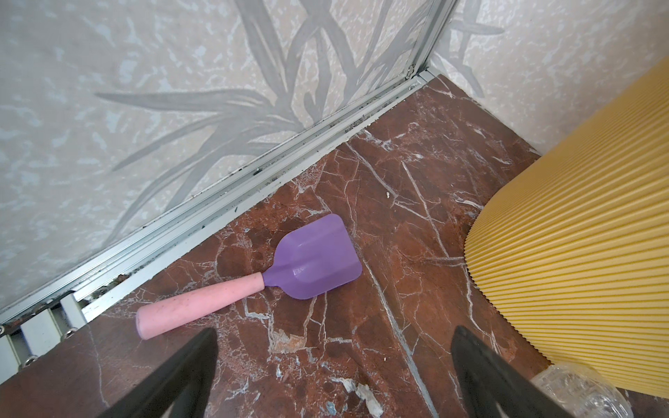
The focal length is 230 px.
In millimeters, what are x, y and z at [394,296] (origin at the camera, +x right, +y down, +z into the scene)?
(70, 94, 265)

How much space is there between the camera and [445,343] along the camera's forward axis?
253 mm

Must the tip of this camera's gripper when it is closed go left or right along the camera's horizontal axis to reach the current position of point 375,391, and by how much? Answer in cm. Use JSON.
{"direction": "right", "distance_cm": 4.1}

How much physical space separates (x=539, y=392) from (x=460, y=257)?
26.2 centimetres

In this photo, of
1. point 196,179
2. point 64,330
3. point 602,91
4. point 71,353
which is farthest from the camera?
point 602,91

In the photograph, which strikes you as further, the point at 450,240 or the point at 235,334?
the point at 450,240

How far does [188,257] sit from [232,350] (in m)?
0.098

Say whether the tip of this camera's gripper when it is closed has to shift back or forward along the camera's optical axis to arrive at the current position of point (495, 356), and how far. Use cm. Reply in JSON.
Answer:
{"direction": "back", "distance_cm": 2.0}

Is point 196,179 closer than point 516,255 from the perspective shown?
No

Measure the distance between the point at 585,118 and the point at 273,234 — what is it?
20.25 inches

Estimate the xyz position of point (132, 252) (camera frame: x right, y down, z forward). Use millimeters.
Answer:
(-228, 47, 266)

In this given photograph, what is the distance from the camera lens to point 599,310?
0.183 meters

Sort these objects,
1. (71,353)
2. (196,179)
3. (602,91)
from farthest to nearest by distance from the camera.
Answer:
(602,91) > (196,179) > (71,353)

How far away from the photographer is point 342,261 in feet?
0.813

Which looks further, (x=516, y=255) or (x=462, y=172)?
(x=462, y=172)

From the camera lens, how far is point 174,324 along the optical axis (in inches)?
7.83

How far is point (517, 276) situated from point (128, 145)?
39.3 centimetres

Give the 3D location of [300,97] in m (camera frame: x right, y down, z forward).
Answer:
(-0.048, -0.152, 0.344)

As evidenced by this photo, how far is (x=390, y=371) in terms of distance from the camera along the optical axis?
233mm

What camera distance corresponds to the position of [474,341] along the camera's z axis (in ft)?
0.265

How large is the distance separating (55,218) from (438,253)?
0.404 metres

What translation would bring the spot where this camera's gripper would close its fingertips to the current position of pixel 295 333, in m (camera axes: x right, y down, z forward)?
(-0.037, 0.066, 0.139)

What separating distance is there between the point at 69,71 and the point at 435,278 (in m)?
0.368

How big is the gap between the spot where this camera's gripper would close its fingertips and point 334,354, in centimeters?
16.1

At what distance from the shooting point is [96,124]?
191 mm

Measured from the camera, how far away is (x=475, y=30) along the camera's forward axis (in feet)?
1.367

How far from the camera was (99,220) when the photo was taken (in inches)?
9.86
